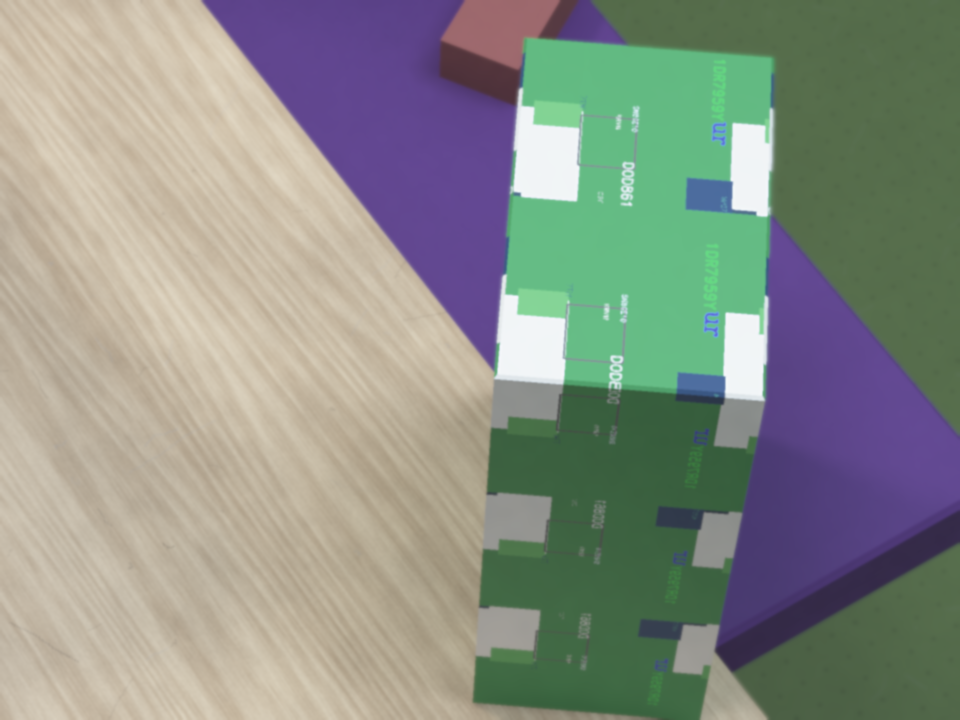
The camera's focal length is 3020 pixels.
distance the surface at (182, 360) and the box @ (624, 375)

About 22.5 cm apart.

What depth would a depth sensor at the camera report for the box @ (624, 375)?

It's about 68.4 cm away.

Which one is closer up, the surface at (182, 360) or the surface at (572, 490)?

I'd say the surface at (572, 490).

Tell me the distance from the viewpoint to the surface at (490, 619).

Depth: 77.6 cm.

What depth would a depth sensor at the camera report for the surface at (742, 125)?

About 72.5 cm from the camera.

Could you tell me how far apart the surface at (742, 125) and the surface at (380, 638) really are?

19.0 cm

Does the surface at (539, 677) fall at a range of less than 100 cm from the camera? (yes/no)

yes

